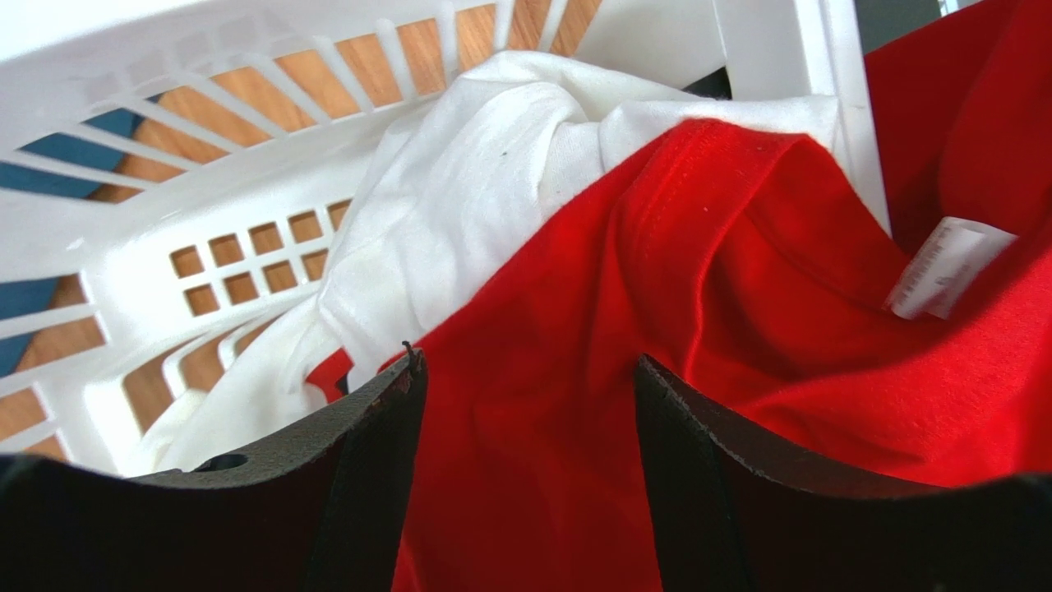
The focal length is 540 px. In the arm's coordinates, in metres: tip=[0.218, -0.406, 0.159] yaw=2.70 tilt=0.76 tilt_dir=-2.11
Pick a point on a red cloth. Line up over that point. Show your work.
Red cloth: at (743, 280)
Going straight down, the gripper lands at: (530, 367)
Gap right in the picture ≈ 0.056 m
Gap up in the picture ≈ 0.025 m
Picture right, in the arm's axes = (cos(yaw), sin(yaw)) = (cos(2.70), sin(2.70)) = (-0.904, 0.427)
Picture up, in the arm's axes = (-sin(yaw), cos(yaw)) = (-0.427, -0.904)
Move = gap right * picture right + gap up * picture up = 0.056 * (-0.904, 0.427) + 0.025 * (-0.427, -0.904) = (-0.061, 0.001) m
Goal = tip + move = (0.218, -0.406) + (-0.061, 0.001) = (0.157, -0.405) m
Length of the move = sqrt((-0.061)^2 + 0.001^2) = 0.061 m
Lined up before the move (within 0.02 m)? 0.061 >= 0.02, so no
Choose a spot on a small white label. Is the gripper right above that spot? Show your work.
Small white label: at (966, 243)
Going straight down, the gripper lands at: (530, 367)
Gap right in the picture ≈ 0.095 m
Gap up in the picture ≈ 0.036 m
Picture right, in the arm's axes = (cos(yaw), sin(yaw)) = (cos(2.70), sin(2.70)) = (-0.904, 0.427)
Picture up, in the arm's axes = (-sin(yaw), cos(yaw)) = (-0.427, -0.904)
Move = gap right * picture right + gap up * picture up = 0.095 * (-0.904, 0.427) + 0.036 * (-0.427, -0.904) = (-0.101, 0.008) m
Goal = tip + move = (0.218, -0.406) + (-0.101, 0.008) = (0.117, -0.398) m
Length of the move = sqrt((-0.101)^2 + 0.008^2) = 0.101 m
Lined up (within 0.02 m)? 0.101 >= 0.02, so no
